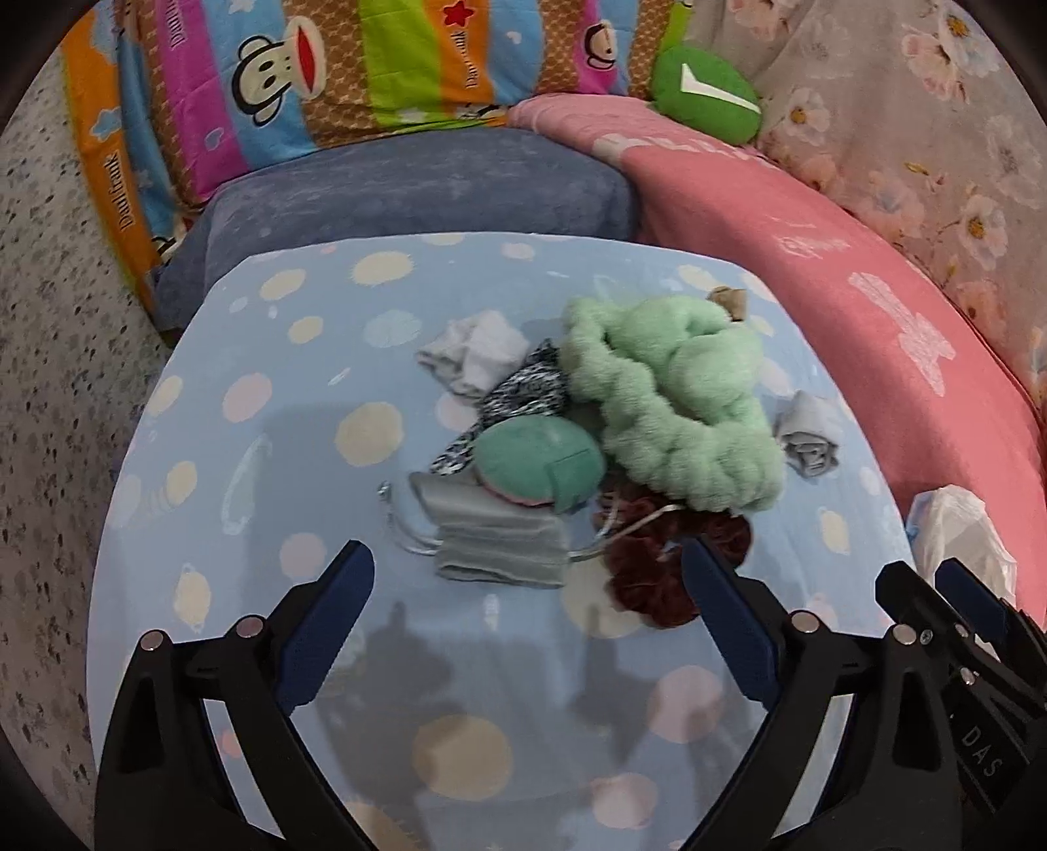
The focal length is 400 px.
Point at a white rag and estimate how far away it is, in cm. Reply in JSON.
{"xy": [481, 349], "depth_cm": 24.3}
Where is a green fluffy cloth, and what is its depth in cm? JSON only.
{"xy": [659, 447], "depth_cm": 18.5}
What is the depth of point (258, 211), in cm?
42.5
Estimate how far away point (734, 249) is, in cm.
48.5
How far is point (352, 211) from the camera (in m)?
0.432
